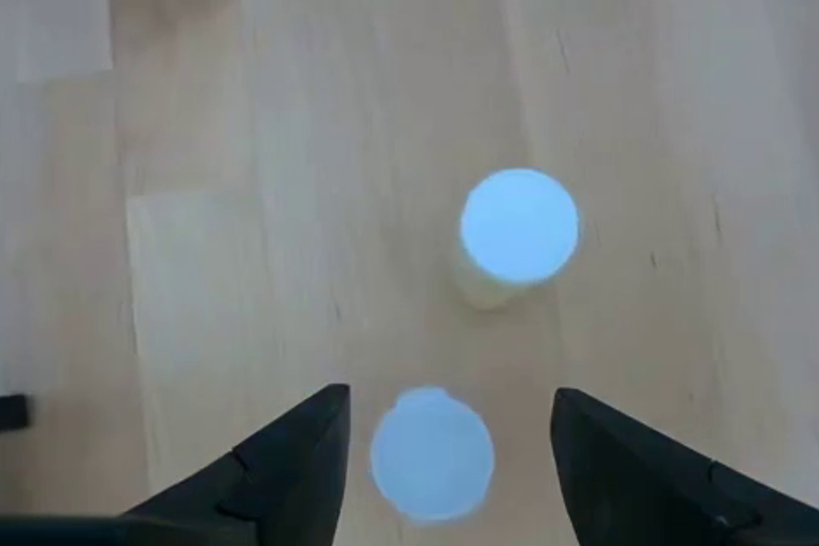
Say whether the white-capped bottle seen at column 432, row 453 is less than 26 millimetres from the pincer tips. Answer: Yes.
